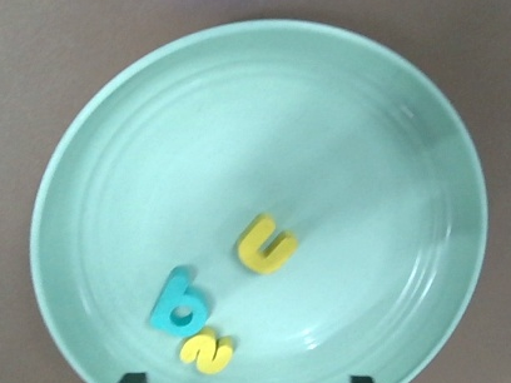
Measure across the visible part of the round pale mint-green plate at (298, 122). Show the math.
Real span ≈ 19.4 cm
Edges: (55, 341), (460, 121)
Apparent span = √((460 − 55)² + (341 − 121)²) = 461 px
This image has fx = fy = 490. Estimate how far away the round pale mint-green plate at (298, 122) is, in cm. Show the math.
Distance from the camera = focal length × real span / apparent span = 490 × 19.4 / 461 = 20.6 cm
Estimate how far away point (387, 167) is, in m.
0.227
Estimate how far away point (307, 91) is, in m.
0.206
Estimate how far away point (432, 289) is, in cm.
24.7
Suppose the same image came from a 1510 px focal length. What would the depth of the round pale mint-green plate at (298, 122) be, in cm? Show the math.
Distance from the camera = focal length × real span / apparent span = 1510 × 19.4 / 461 = 63.5 cm
